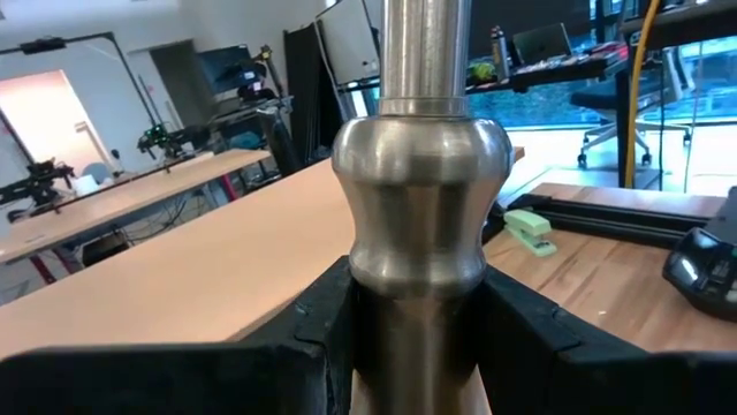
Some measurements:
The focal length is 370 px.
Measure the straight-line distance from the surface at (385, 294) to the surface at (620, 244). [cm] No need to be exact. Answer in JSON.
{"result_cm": 64}
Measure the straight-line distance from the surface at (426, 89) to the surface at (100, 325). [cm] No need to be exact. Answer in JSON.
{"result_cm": 83}
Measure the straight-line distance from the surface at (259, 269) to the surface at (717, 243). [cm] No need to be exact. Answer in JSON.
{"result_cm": 70}
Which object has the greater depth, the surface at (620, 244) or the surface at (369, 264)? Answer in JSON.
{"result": "surface at (620, 244)"}
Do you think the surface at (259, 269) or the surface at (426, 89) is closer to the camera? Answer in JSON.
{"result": "surface at (426, 89)"}
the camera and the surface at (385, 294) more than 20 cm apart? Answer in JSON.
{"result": false}
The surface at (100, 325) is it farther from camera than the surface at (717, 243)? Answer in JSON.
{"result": true}
